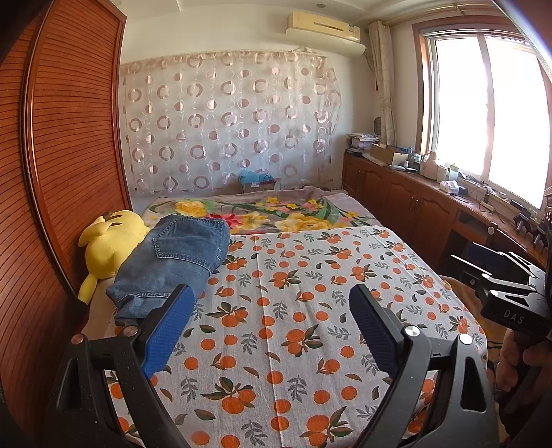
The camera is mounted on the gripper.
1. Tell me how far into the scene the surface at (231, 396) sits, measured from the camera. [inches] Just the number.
7.4
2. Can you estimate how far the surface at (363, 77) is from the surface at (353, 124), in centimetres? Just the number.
61.4
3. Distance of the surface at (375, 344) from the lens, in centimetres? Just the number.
7.6
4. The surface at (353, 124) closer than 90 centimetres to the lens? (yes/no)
no
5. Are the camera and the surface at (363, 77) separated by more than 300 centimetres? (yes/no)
no
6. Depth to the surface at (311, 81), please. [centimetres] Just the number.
169.4
